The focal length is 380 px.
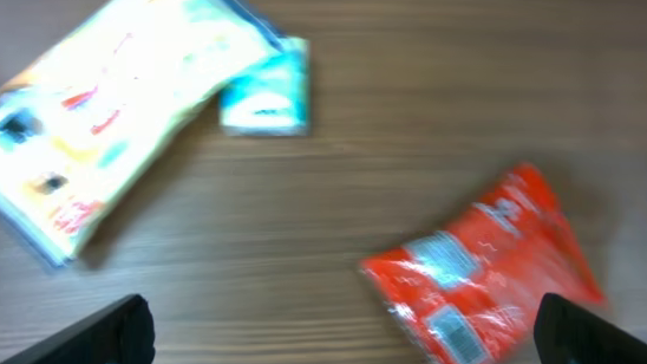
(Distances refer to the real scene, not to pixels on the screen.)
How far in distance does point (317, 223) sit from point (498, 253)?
137 millimetres

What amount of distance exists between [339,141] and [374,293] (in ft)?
0.398

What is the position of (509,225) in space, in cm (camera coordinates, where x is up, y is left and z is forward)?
(-3.3, -14.0, 28.1)

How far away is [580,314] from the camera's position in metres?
0.076

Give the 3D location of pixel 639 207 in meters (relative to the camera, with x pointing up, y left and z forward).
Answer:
(-0.022, -0.272, 0.312)

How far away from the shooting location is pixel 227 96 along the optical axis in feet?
0.934

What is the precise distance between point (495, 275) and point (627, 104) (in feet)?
0.707

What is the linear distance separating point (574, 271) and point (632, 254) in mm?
70

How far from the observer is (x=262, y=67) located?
29.0cm

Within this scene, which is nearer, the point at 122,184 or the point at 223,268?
the point at 122,184

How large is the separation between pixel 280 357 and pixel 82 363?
0.219 metres

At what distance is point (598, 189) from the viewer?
1.028 feet

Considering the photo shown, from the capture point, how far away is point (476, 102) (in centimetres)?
32.4

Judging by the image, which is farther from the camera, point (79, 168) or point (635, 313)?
point (635, 313)

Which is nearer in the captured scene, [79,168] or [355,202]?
[79,168]

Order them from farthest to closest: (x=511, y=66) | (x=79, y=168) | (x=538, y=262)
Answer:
(x=511, y=66) > (x=538, y=262) > (x=79, y=168)

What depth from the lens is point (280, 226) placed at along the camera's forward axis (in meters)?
0.292

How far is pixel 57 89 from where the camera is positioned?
278mm

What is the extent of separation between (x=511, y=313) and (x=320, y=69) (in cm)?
24.1

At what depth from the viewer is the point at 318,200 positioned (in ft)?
0.978

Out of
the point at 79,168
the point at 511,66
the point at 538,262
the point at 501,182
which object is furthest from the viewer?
the point at 511,66

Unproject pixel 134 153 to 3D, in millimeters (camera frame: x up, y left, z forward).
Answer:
(19, 126, 261)

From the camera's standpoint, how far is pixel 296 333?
0.277 meters
